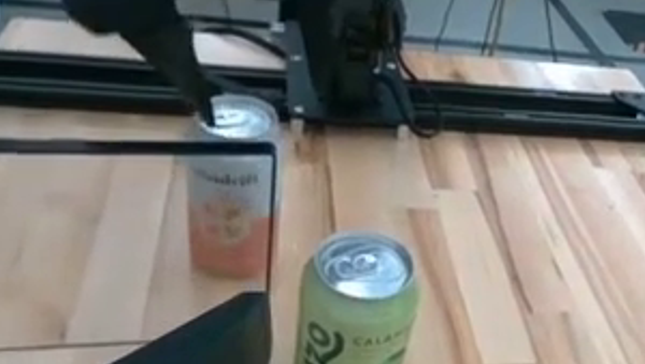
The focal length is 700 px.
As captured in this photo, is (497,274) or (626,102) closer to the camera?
(497,274)

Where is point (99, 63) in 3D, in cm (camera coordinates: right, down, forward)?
(-21.7, -11.7, 73.5)

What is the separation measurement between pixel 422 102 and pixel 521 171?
5.28 inches

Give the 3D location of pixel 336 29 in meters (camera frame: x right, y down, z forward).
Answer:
(0.016, -0.140, 0.645)

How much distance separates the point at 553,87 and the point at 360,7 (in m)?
0.313

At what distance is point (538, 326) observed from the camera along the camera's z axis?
510mm

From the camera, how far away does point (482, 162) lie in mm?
682

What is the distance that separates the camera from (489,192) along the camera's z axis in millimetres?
643

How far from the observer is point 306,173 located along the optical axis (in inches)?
25.32

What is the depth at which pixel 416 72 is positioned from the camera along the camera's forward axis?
818 millimetres

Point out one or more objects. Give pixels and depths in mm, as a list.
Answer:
- pink-and-white can (233,190): 469 mm

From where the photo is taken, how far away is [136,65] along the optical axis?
0.736 m

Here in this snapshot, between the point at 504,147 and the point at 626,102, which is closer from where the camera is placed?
the point at 504,147

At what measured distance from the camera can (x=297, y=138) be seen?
0.688 meters

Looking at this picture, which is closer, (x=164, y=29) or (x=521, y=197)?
(x=164, y=29)

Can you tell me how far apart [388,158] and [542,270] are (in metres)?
0.190

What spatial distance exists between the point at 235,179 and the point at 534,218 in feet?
0.968

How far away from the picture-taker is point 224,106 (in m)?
0.489
